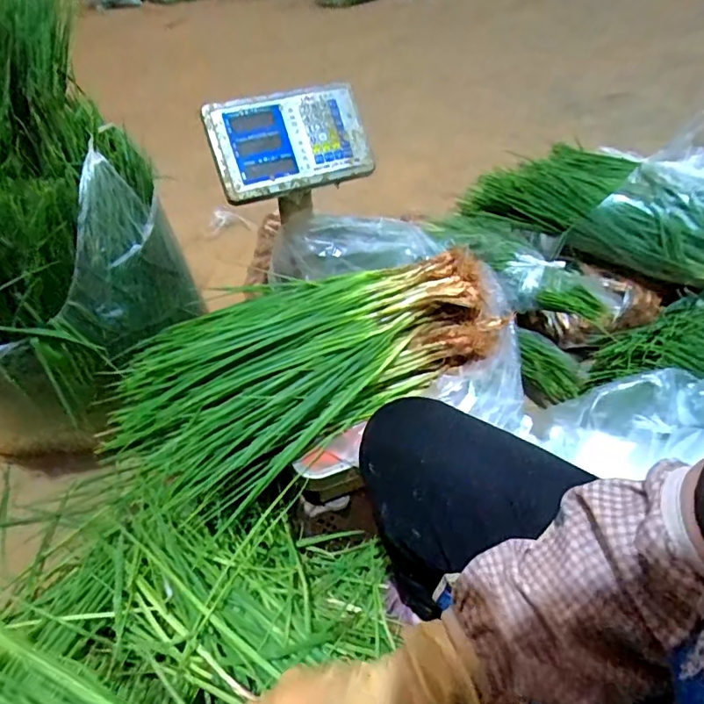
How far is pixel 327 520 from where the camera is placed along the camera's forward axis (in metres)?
0.775

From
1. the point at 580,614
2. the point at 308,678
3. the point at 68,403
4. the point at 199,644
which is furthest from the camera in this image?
the point at 68,403

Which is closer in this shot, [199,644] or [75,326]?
[199,644]

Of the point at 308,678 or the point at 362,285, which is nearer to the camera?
the point at 308,678

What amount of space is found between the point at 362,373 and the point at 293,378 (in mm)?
94

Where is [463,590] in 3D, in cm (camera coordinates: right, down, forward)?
(7.5, 16.0, 34.9)

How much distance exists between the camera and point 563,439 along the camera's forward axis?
803 mm

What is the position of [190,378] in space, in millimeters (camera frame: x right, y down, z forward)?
(-231, 38, 741)

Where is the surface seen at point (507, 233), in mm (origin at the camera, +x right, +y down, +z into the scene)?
(315, -240, 1050)

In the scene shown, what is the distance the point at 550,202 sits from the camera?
1005 mm

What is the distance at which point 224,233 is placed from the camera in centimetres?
154.6

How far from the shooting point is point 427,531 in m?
0.488

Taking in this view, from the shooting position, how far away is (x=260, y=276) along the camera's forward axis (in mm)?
1165

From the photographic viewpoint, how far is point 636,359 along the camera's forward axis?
0.894 m

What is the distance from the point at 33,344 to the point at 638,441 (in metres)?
0.826

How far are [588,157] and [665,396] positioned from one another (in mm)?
510

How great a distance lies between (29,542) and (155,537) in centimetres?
35.6

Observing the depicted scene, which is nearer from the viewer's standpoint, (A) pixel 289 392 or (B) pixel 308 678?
(B) pixel 308 678

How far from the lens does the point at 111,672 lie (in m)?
0.603

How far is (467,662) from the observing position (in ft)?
1.065

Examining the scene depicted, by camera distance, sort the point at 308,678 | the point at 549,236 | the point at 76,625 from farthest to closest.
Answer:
the point at 549,236
the point at 76,625
the point at 308,678

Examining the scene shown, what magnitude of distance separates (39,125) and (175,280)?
270mm

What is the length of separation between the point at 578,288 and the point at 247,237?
99.2cm
